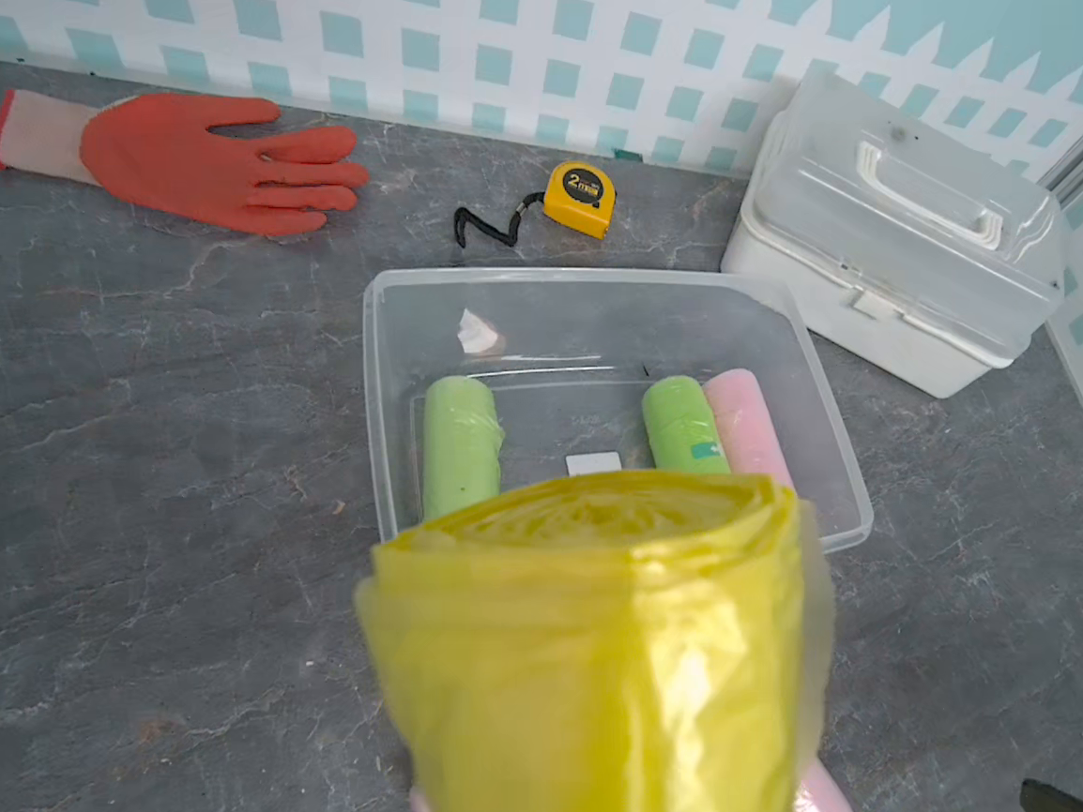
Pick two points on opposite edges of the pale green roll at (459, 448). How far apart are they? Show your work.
Actual span ≈ 4.5 cm
Opposite edges: (423, 448), (499, 448)
Apparent span = 499 − 423 = 76 px
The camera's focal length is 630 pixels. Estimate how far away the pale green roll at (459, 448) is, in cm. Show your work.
Depth = focal length × actual span / apparent span = 630 × 4.5 / 76 = 37.3 cm
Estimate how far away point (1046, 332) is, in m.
0.702
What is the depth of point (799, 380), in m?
0.454
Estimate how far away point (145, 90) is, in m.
0.474
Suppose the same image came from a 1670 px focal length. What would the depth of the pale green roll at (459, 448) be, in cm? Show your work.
Depth = focal length × actual span / apparent span = 1670 × 4.5 / 76 = 98.9 cm
